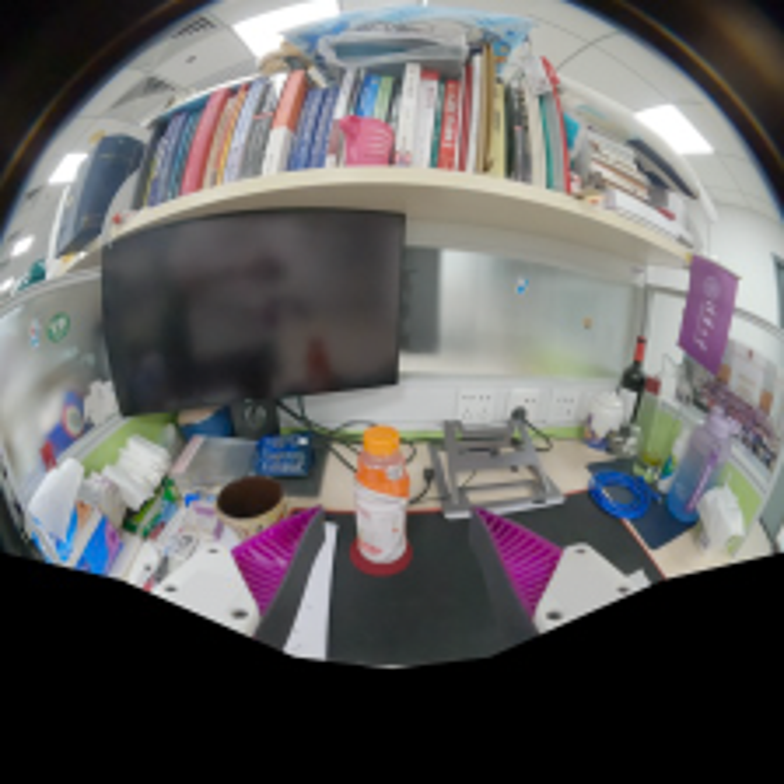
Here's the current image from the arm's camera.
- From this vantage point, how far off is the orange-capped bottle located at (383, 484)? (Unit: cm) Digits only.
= 31.7
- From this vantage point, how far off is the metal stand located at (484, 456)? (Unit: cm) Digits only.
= 54.5
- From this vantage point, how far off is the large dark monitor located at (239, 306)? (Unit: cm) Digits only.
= 42.9
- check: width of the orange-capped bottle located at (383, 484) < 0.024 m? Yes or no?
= No
